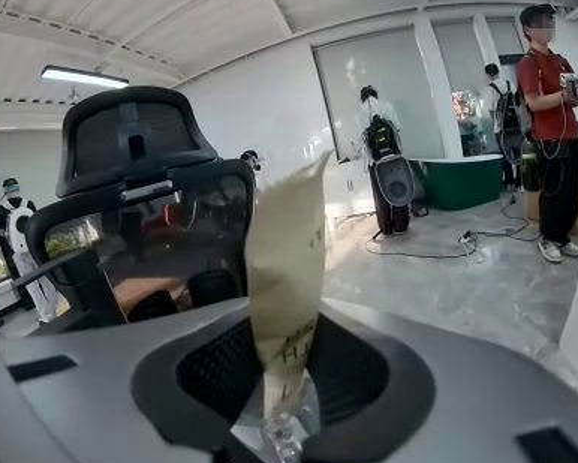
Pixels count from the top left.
1. How far is point (107, 152) from where the picture was taken, in m? Digits only.
0.34
2. does point (475, 170) exceed 4.7 m in distance from the camera
No.
3. please estimate depth for point (342, 26)
[m] Digits only.
2.31
4. Camera distance of point (333, 50), in m? Digits only.
2.54
